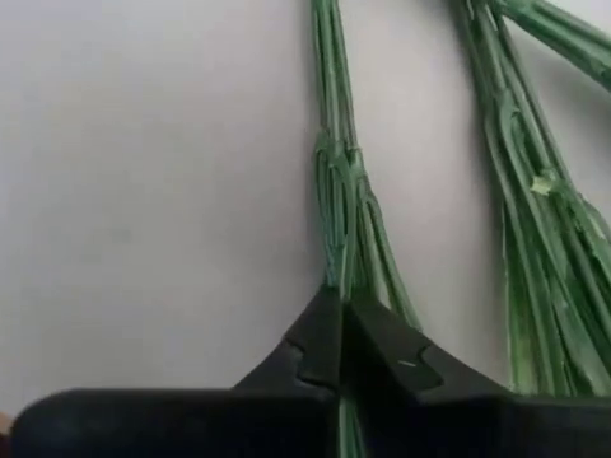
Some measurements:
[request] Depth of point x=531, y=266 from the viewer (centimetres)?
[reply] 10.7 centimetres from the camera.
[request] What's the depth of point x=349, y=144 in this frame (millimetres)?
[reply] Close to 107 millimetres.
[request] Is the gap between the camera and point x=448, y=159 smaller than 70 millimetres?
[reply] nope
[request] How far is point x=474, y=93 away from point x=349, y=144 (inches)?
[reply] Around 1.4 inches, point to point.
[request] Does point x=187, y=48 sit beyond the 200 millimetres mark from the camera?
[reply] nope
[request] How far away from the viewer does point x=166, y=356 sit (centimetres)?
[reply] That's 12.4 centimetres.
